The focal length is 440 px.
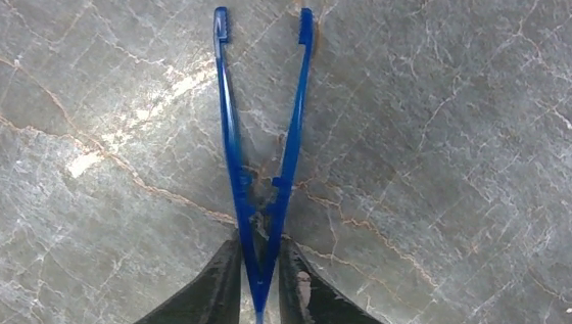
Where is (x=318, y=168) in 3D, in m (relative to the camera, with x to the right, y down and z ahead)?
(0.010, 0.002, 0.145)

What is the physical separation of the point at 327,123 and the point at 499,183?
6.1cm

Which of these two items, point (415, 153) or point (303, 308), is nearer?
point (303, 308)

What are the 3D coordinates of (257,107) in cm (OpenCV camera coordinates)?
(-0.9, -1.7, 14.1)

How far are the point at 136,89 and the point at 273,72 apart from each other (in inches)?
1.70

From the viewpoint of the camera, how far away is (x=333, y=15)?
0.450 feet

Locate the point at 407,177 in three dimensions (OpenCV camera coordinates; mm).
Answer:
(40, 5, 148)

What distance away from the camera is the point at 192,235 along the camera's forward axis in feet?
0.485

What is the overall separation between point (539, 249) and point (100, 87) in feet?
0.514

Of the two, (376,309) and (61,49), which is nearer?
(61,49)

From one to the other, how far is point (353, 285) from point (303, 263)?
44 mm

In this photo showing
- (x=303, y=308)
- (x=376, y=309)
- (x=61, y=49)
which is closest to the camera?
(x=303, y=308)

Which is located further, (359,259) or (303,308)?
(359,259)

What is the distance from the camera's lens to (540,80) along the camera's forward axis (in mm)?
144

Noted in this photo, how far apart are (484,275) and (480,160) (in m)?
0.041

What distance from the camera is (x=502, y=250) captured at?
0.506ft

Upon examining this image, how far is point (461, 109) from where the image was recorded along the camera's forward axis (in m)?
0.144

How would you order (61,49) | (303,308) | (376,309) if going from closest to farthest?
1. (303,308)
2. (61,49)
3. (376,309)

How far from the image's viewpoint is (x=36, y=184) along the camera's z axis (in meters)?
0.142

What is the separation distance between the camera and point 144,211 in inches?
5.71

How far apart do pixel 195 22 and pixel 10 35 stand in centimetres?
5.7

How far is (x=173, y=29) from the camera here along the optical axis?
0.444 ft

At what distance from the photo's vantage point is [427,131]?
0.145 meters
